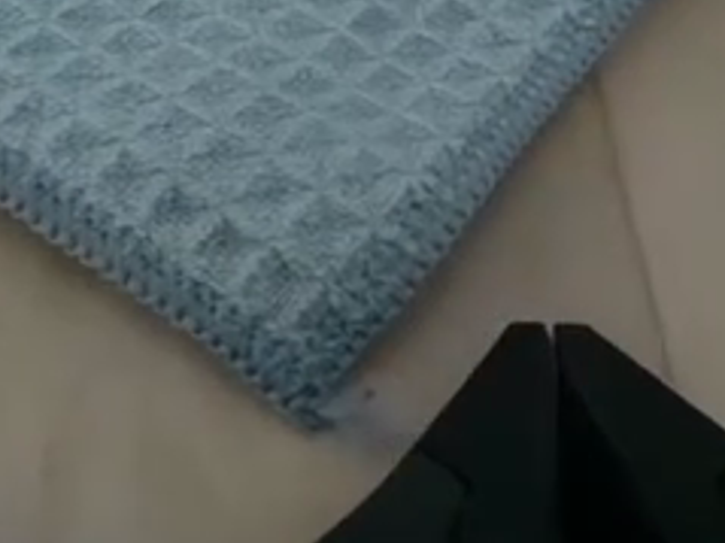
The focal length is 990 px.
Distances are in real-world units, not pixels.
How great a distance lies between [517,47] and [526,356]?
0.05 meters

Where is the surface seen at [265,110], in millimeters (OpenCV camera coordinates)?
(-11, -19, 120)

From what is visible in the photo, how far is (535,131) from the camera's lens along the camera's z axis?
0.12 m

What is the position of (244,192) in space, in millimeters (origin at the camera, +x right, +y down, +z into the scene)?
(-13, -9, 115)

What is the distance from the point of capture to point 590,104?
12.6 centimetres

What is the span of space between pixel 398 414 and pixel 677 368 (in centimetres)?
3.3

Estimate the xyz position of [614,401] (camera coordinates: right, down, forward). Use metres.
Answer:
(0.022, 0.011, 0.083)

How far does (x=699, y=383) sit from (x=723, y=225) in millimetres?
21

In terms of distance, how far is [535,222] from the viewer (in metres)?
0.12

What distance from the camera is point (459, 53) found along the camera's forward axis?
12.1 centimetres

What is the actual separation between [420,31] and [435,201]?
0.076ft

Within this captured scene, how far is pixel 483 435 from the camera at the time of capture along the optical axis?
0.253 ft

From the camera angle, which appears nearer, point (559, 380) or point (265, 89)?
point (559, 380)

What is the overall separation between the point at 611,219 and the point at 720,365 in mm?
22

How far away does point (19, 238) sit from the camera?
4.64 inches

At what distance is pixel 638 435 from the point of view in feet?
0.25

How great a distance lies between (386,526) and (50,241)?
0.07 meters

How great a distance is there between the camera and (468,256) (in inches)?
4.65

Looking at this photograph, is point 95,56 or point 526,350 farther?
point 95,56

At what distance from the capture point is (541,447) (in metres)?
0.07
